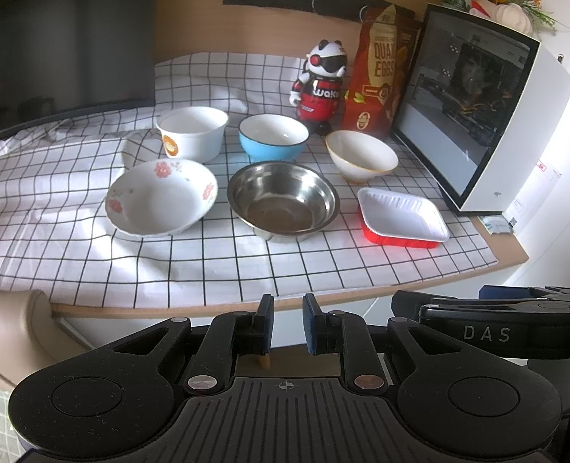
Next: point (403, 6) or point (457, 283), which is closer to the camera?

point (457, 283)

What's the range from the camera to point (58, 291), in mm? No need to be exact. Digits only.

309

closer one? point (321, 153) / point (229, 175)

point (229, 175)

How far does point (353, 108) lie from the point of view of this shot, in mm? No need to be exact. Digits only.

610

